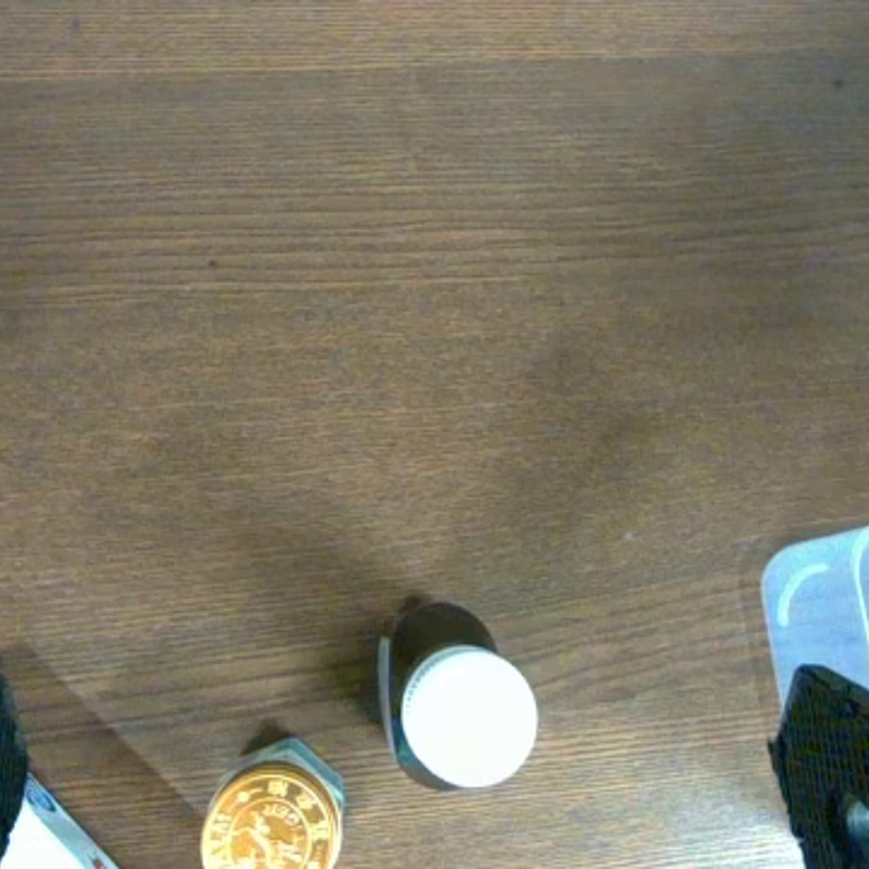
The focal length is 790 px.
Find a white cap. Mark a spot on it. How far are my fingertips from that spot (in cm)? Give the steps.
Where the fingertips would meet: at (398, 714), depth ≈ 9.5 cm
White cap: at (467, 703), depth ≈ 17.8 cm
Forward = object depth - fingertip depth = 17.8 - 9.5 = 8.3 cm
Right of the fingertips ≈ 1.5 cm
Down from the fingertips ≈ 2.7 cm
Distance = √(forward² + right² + down²) = √(8.3² + 1.5² + 2.7²) = 8.9 cm
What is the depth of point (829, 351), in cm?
32.9
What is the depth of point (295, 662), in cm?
28.3
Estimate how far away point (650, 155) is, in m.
0.35
